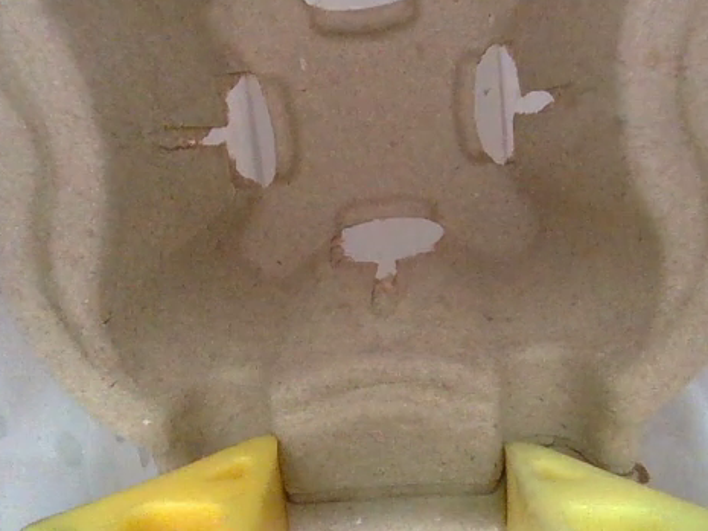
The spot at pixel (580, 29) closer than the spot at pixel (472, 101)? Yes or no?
Yes.
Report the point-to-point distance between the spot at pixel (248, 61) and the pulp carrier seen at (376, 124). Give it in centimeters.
2.6
